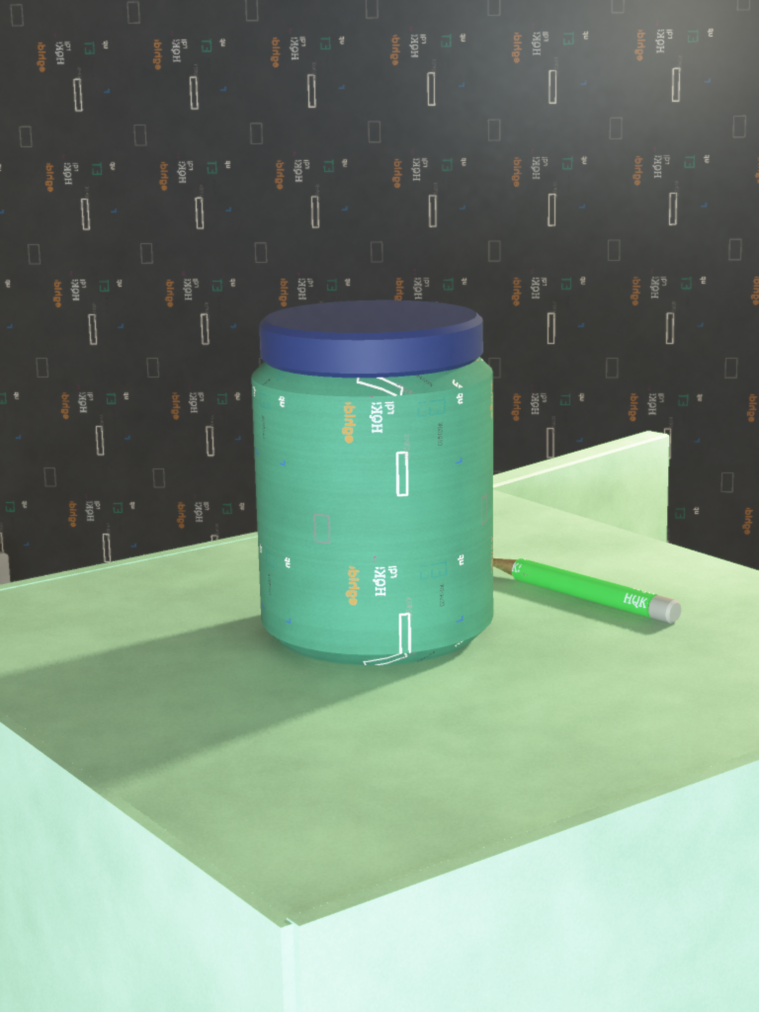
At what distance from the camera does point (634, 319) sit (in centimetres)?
297.0

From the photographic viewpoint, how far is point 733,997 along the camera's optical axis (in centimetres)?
52.3

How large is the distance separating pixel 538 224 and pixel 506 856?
2568 mm

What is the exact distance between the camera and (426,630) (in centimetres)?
58.6

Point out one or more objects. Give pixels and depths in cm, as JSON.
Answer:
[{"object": "jar", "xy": [374, 479], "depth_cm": 56.9}]

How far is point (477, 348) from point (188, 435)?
2.555 meters

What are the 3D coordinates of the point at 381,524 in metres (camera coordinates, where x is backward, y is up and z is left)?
(-0.573, -0.006, -0.001)

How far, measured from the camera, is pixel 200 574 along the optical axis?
697mm

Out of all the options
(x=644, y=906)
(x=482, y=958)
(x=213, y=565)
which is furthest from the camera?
(x=213, y=565)

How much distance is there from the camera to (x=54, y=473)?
3.159 metres

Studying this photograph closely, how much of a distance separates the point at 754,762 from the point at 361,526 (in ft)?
0.494

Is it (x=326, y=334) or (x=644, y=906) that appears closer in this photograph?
(x=644, y=906)

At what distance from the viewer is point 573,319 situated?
9.782 ft

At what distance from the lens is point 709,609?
0.643m

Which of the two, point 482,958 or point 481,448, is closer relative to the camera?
point 482,958

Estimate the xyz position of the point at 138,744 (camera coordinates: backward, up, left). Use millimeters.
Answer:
(-529, -73, 74)

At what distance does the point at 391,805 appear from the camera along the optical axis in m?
0.483
